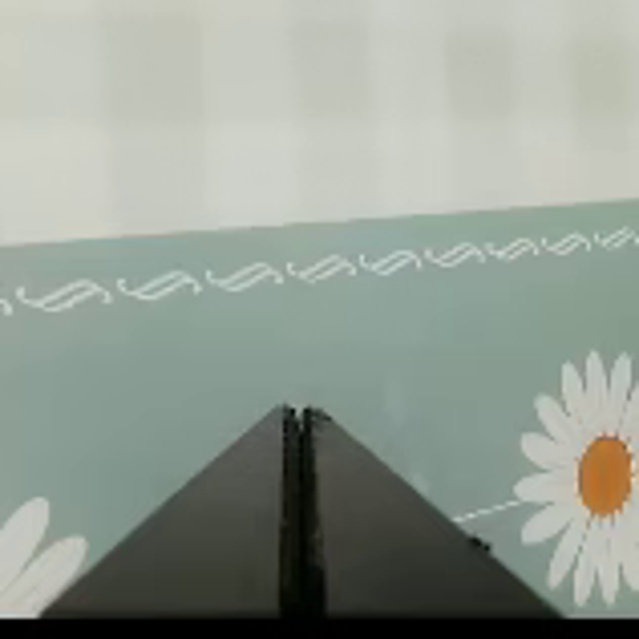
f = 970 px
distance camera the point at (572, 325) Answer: 45.8cm
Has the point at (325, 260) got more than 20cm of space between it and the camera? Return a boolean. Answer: True
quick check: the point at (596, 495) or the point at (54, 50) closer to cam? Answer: The point at (54, 50)
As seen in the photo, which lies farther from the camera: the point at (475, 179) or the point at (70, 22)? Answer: The point at (475, 179)
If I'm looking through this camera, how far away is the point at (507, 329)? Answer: 43.7cm
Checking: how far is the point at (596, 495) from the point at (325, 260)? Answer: 18.6cm
